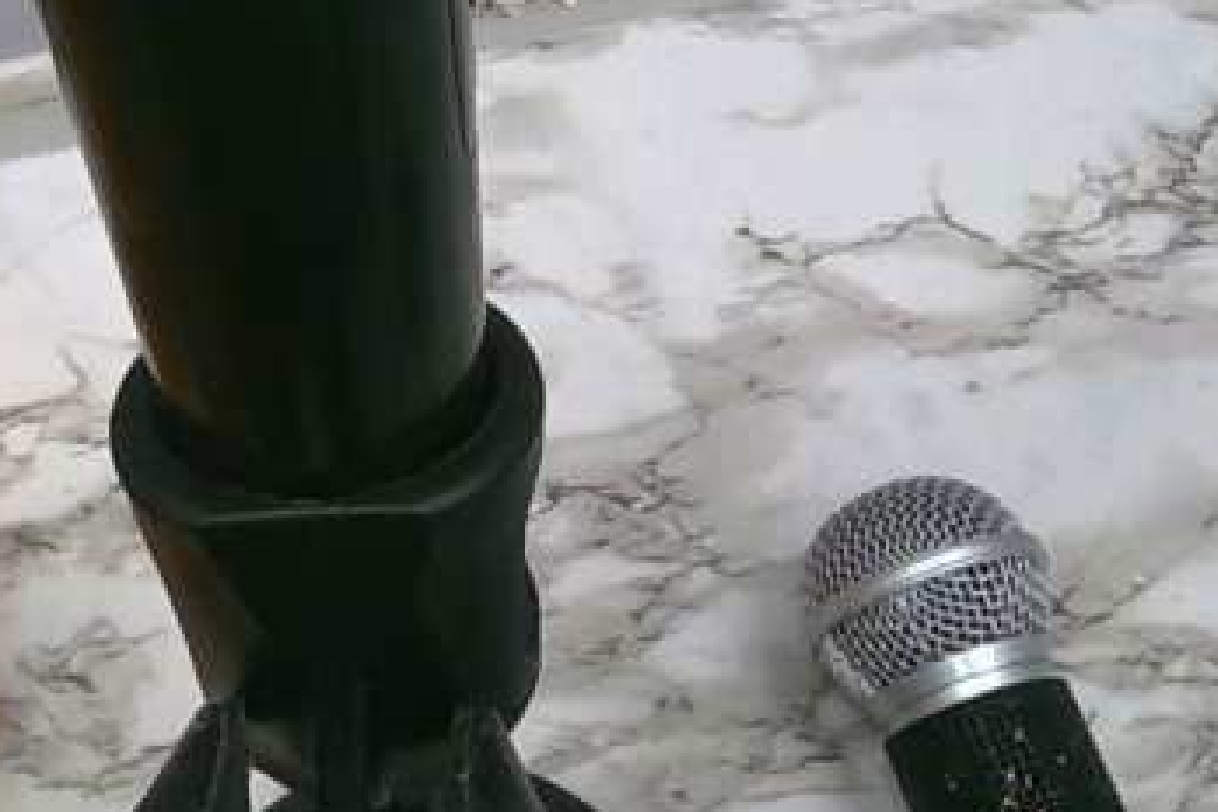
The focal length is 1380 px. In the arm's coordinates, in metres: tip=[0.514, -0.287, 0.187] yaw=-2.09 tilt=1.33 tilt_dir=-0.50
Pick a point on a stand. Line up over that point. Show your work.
Stand: pixel (330, 523)
Where the gripper would land: (362, 740)
Error right in the image: about 0.000 m
Error up in the image: about 0.008 m
Image right, in the arm's axes = (cos(yaw), sin(yaw)) = (cos(-2.09), sin(-2.09)) = (-0.496, -0.868)
Image up, in the arm's axes = (-sin(yaw), cos(yaw)) = (0.868, -0.496)
Move = error right * image right + error up * image up = 0.000 * (-0.496, -0.868) + 0.008 * (0.868, -0.496) = (0.007, -0.004) m
Goal = tip + move = (0.514, -0.287) + (0.007, -0.004) = (0.521, -0.291) m
Distance to move = sqrt(0.007^2 + (-0.004)^2) = 0.008 m
Lined up before moving (within 0.02 m)? 0.008 < 0.02, so yes
